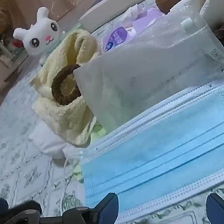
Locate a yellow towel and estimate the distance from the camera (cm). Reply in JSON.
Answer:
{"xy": [63, 111], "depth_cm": 27.4}

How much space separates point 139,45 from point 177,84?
53 millimetres

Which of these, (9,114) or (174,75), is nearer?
(174,75)

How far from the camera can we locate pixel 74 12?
6.098ft

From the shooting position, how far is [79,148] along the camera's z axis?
279 millimetres

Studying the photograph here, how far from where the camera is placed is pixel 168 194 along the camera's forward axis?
0.563 feet

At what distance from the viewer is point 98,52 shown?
0.305m

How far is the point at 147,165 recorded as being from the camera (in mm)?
202

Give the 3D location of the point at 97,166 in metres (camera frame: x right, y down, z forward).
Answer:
(-0.016, 0.055, 0.238)

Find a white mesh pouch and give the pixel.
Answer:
(149,74)

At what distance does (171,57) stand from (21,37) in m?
0.567

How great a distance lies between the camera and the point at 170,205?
164 millimetres

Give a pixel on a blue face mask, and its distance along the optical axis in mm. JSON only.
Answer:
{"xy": [172, 148], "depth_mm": 194}

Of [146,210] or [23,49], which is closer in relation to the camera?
[146,210]

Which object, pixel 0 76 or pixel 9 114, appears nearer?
pixel 9 114

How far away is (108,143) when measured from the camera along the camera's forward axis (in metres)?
0.238

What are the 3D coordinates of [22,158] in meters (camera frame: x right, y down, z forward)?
(-0.178, 0.085, 0.427)

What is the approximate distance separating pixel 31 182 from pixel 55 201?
0.094m

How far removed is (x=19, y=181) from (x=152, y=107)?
285mm

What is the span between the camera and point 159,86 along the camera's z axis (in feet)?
0.729
